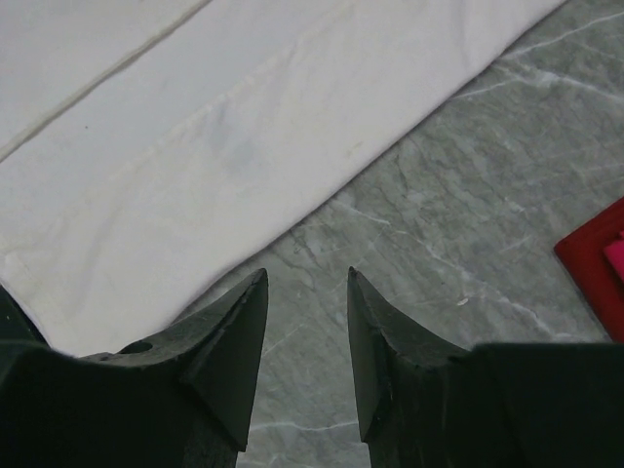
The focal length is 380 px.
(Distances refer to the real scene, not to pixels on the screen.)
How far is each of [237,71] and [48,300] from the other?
0.226 metres

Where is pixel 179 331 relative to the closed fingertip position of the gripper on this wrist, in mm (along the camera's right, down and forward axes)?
(-27, 4, -62)

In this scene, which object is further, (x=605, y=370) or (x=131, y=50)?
(x=131, y=50)

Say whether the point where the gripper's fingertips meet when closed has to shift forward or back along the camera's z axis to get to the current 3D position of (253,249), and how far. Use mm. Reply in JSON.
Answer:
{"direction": "forward", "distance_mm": 142}

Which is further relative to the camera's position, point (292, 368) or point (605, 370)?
point (292, 368)

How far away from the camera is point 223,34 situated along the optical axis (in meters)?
0.293

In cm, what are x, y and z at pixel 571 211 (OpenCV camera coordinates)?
(19.6, -1.6, 29.6)

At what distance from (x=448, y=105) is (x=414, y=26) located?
0.219 feet

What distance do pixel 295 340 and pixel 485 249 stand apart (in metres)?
0.161

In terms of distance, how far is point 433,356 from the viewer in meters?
0.070

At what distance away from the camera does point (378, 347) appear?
0.251 ft

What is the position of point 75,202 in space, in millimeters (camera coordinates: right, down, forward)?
(-186, -23, 289)

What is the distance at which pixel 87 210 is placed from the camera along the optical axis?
29.0 centimetres

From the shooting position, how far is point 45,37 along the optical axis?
11.46 inches

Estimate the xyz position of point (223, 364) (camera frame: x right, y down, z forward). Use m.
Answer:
(-0.021, 0.029, 0.084)

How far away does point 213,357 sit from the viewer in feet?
0.251

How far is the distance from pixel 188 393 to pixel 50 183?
298mm

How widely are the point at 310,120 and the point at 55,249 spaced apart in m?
0.218

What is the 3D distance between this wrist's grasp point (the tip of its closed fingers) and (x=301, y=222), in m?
0.146

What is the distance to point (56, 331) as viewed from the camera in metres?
0.288

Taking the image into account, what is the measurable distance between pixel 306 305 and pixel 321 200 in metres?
0.081

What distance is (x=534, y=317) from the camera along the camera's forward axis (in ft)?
0.967

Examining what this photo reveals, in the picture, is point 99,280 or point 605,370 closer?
point 605,370

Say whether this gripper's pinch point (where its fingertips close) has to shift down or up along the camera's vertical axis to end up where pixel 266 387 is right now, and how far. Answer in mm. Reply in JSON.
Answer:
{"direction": "down", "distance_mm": 100}

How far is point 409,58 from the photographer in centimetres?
29.5
